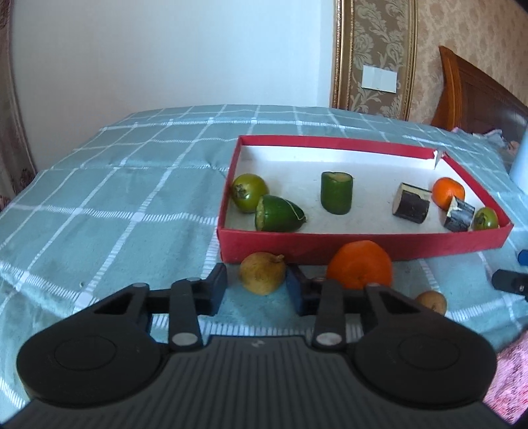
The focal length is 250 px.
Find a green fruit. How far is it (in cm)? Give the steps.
Location: (248, 186)
Endpoints: (237, 206), (258, 176)
Span in the image = sqrt((258 - 237)^2 + (206 - 176)^2) = 37 px
Actual span ≈ 3.3 cm
Distance = focal length * actual span / span in the image = 250 * 3.3 / 37 = 22.3 cm
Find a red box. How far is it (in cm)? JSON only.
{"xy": [380, 164], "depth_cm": 31.4}
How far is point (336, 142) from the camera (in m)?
0.308
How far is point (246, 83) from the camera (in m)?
0.776
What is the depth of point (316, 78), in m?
0.806
